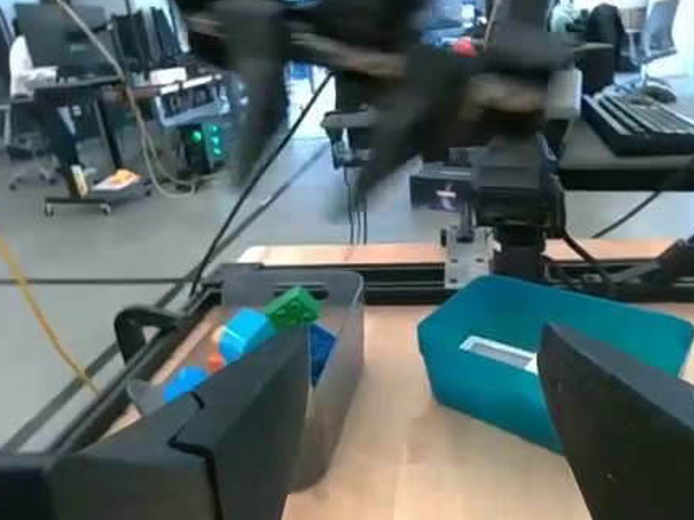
Which sideways move, left or right, gets the gripper away from the teal bin @ [502, 308]?
Left.
If the gripper stays put, does the green plastic block @ [294, 308] need to shift left to align with it?
No.
Would the gripper's fingertips be past the teal bin @ [502, 308] after a 70 cm push forward?
Yes.
